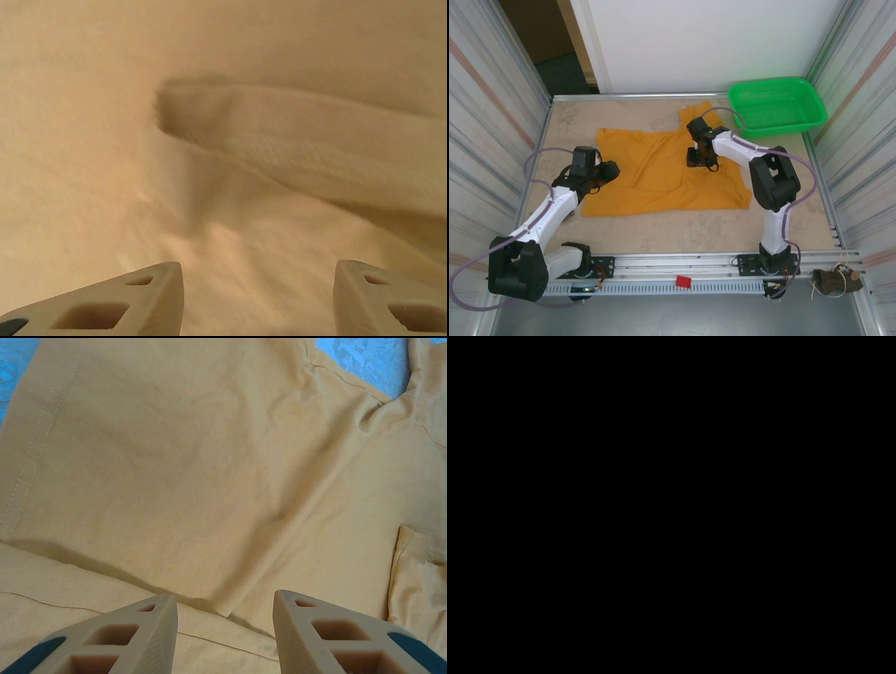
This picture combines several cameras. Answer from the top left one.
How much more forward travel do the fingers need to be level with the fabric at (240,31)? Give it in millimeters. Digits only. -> 50
